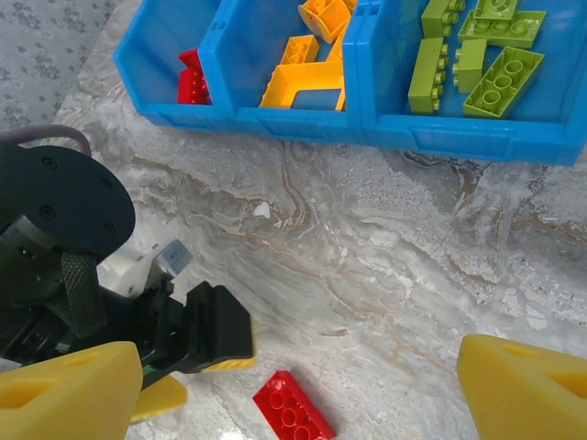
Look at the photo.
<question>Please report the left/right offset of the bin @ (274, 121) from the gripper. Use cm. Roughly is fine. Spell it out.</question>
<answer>left: two centimetres</answer>
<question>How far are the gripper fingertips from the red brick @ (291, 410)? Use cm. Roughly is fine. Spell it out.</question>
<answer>twenty-one centimetres</answer>
